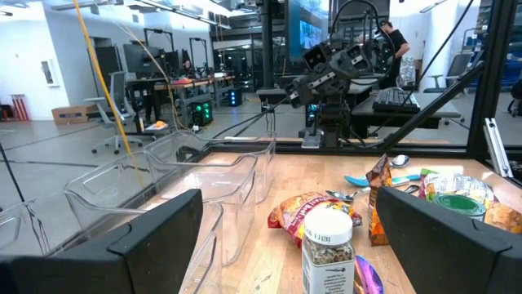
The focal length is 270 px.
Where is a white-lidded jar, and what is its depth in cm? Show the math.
Pixel: (329, 252)
Endpoints: (303, 250), (354, 250)
Span in the image = 354 - 303 = 51 px
True span: about 4.8 cm
Depth = focal length * true span / span in the image = 270 * 4.8 / 51 = 25.4 cm
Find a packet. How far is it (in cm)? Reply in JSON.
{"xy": [289, 212], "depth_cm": 40.9}
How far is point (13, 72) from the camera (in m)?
5.093
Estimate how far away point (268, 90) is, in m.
1.225
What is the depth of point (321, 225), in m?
0.248
